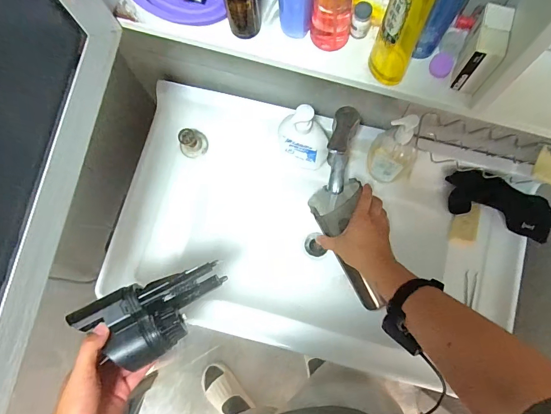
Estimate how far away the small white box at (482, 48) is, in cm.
38.5
